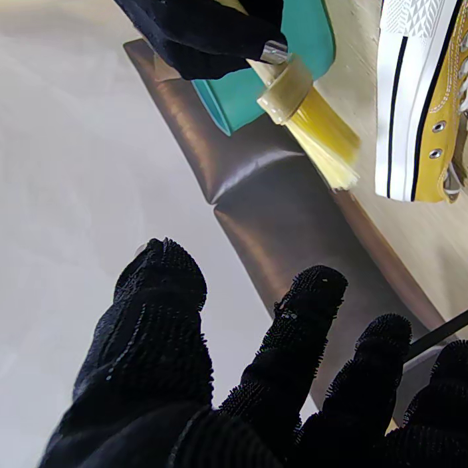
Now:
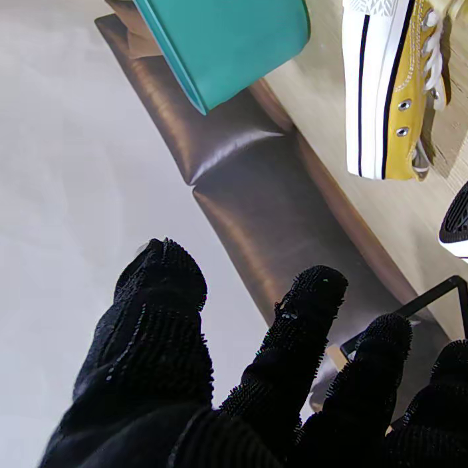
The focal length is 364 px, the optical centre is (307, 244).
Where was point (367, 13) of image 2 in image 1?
[405, 35]
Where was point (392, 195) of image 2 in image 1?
[419, 217]
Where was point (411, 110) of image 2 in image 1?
[446, 131]
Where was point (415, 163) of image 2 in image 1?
[446, 185]
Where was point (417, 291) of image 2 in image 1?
[444, 317]
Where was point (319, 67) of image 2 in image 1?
[344, 88]
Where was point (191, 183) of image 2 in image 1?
[213, 202]
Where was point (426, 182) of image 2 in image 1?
[456, 204]
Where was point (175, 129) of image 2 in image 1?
[197, 148]
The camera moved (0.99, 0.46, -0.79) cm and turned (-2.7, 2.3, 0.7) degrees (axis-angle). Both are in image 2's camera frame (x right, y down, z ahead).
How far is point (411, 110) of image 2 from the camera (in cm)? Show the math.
Same point in image 1: (446, 131)
Lens distortion: small
Corrected for the turn = (446, 131) rotated by (2.7, -2.3, -0.7) degrees = (430, 112)
Disparity in x = 430 − 411 = 19 px
Pixels from centre = 430 − 307 = 123 px
Depth = (focal length × move right − pixels from centre × move ahead) ÷ disparity = (364 × 0.99 − 123 × (-0.79)) ÷ 19 = (360.36 − (-97.17)) ÷ 19 = 457.53 ÷ 19 = 24.1 cm
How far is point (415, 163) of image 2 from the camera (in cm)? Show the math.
Same point in image 1: (446, 185)
Lens distortion: small
Corrected for the turn = (446, 185) rotated by (2.7, -2.3, -0.7) degrees = (430, 167)
Disparity in x = 430 − 415 = 15 px
Pixels from centre = 430 − 307 = 123 px
Depth = (focal length × move right − pixels from centre × move ahead) ÷ disparity = (364 × 0.99 − 123 × (-0.79)) ÷ 15 = (360.36 − (-97.17)) ÷ 15 = 457.53 ÷ 15 = 30.5 cm
